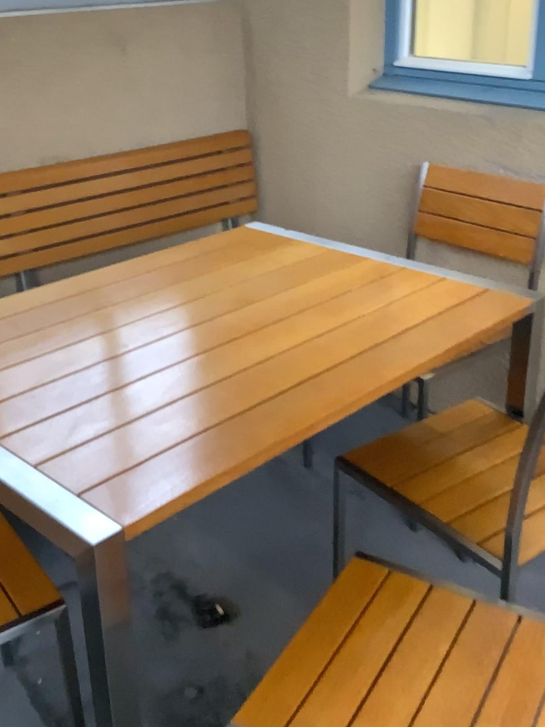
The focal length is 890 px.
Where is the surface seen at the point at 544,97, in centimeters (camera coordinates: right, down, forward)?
(75, -73, 242)

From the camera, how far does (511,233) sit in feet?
7.99

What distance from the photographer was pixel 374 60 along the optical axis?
2775mm

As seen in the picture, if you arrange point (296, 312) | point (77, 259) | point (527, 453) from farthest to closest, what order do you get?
point (77, 259) > point (296, 312) > point (527, 453)

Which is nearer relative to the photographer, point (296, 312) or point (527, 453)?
point (527, 453)

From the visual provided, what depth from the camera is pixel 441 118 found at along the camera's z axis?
2595 mm

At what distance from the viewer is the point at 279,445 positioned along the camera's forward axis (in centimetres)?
142

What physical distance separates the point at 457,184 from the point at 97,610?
5.25 feet

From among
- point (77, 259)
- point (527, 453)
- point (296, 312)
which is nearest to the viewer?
point (527, 453)

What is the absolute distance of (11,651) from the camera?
1.98 meters

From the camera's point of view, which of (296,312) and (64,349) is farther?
(296,312)

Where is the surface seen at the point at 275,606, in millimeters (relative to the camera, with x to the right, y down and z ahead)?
(8, 570, 2125)

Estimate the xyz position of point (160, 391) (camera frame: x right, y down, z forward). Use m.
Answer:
(-0.20, 0.05, 1.55)

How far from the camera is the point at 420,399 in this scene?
7.76 ft

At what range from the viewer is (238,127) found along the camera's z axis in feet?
10.7

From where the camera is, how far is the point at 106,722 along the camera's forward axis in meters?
1.49

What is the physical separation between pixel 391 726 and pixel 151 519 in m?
0.43

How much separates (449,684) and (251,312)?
2.77 ft

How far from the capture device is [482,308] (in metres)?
1.85

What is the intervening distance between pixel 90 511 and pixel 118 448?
17 cm

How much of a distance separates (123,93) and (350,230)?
2.93 ft

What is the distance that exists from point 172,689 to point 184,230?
1.74 m
